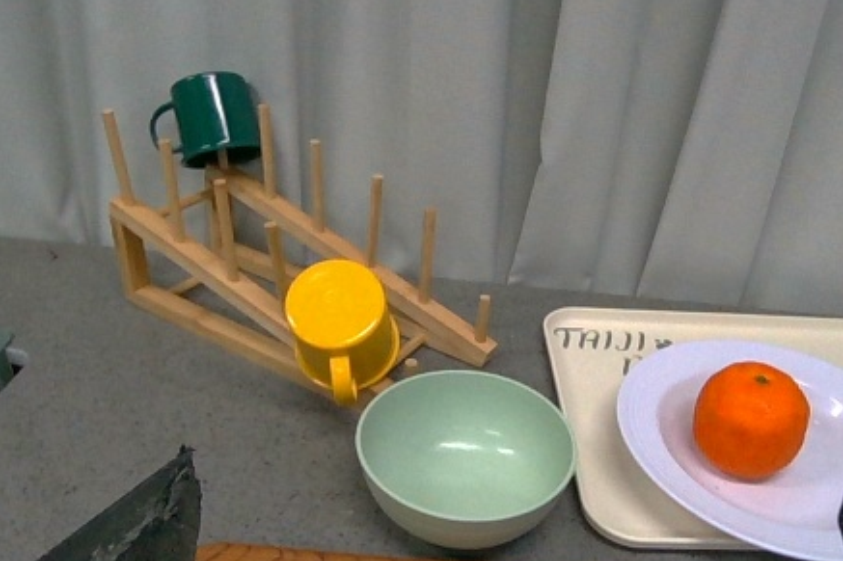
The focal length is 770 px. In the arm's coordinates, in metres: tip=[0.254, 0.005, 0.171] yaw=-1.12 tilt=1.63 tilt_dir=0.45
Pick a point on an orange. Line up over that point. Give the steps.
Orange: at (749, 413)
Going straight down, the gripper lands: below the image
Gap right in the image ≈ 0.193 m
Gap up in the image ≈ 0.337 m
Image right, in the arm's axes = (cos(yaw), sin(yaw)) = (cos(-1.12), sin(-1.12)) = (0.436, -0.900)
Image up, in the arm's axes = (-sin(yaw), cos(yaw)) = (0.900, 0.436)
Move = gap right · image right + gap up · image up = 0.193 · (0.436, -0.900) + 0.337 · (0.900, 0.436) = (0.387, -0.027) m
Goal = tip + move = (0.254, 0.005) + (0.387, -0.027) = (0.641, -0.022) m
Length of the move = √(0.387² + (-0.027)²) = 0.388 m
Lined up before moving (within 0.02 m)? 0.388 ≥ 0.02, so no
